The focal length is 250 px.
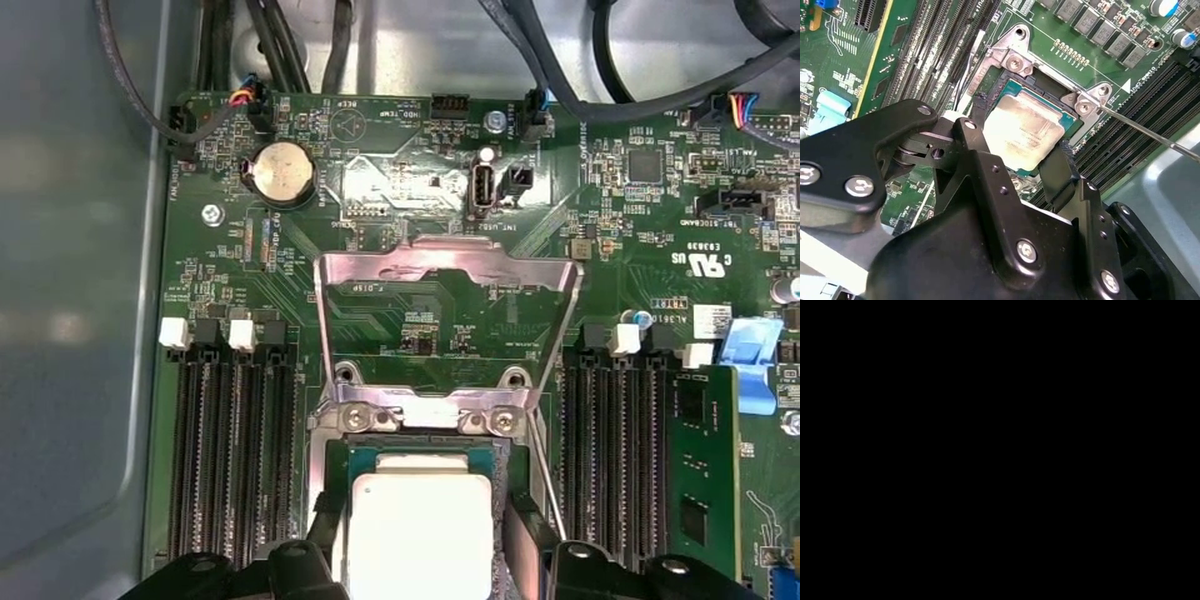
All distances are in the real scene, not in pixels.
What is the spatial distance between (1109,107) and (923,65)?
10.7 centimetres

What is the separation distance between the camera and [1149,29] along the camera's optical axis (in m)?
0.12

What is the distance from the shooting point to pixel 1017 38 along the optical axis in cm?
12.5

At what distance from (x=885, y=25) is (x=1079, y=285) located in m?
0.11

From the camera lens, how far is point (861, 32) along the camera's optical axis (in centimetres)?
12.7

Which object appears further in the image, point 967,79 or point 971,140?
point 967,79

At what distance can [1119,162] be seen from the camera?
0.16m

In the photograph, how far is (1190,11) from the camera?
115 millimetres

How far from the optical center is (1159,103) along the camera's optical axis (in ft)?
0.46

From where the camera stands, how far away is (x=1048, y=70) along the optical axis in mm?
130

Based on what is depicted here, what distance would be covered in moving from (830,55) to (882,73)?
0.04 m

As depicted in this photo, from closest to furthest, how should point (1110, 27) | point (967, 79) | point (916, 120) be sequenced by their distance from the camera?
point (916, 120) → point (1110, 27) → point (967, 79)

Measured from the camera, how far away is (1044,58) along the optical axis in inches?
5.09

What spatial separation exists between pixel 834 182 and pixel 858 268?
0.80 inches

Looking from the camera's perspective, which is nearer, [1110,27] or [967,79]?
[1110,27]

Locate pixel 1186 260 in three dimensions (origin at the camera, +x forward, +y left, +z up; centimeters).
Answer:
(12.3, -9.4, -5.6)

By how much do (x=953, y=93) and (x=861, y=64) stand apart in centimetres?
5.3

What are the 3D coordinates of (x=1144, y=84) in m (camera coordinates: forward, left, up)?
(0.136, -0.080, 0.035)

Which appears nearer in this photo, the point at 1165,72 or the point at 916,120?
the point at 916,120

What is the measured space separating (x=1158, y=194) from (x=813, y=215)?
0.568 feet

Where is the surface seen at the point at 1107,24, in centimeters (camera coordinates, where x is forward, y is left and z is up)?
(11.5, -5.1, 5.8)

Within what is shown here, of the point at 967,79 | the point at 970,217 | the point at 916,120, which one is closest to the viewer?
the point at 970,217

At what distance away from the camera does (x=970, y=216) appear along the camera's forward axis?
0.07 metres
